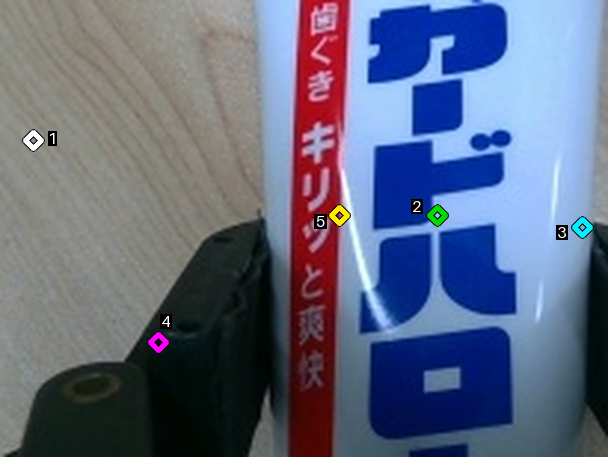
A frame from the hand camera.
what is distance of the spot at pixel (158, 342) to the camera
about 6.7 centimetres
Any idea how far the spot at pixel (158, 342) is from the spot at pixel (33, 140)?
about 7.0 centimetres
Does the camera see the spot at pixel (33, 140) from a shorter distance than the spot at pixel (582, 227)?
no
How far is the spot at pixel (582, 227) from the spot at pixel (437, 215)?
about 1.7 centimetres
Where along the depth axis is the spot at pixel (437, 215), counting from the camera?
about 7.8 centimetres
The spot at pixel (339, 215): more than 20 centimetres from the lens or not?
no
